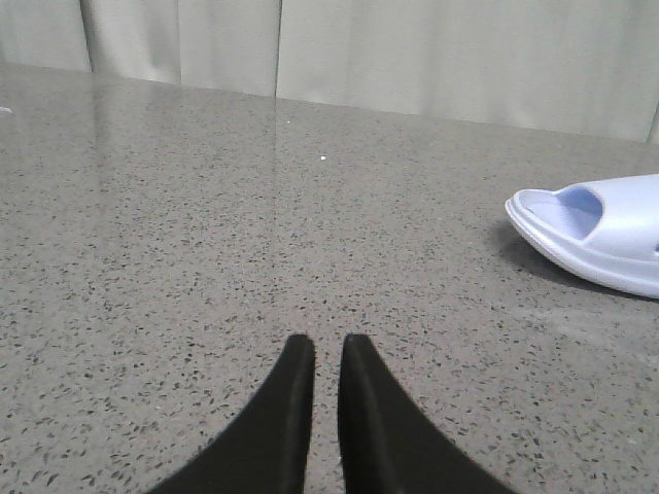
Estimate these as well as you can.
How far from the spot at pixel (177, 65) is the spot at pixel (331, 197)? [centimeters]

36.3 cm.

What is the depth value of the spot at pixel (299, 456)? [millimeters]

69 mm.

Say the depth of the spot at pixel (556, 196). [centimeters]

34.8 cm.

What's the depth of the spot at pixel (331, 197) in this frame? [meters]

0.374 m.

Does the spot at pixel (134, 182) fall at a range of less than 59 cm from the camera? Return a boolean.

True

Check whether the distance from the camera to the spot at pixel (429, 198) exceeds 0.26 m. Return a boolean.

True

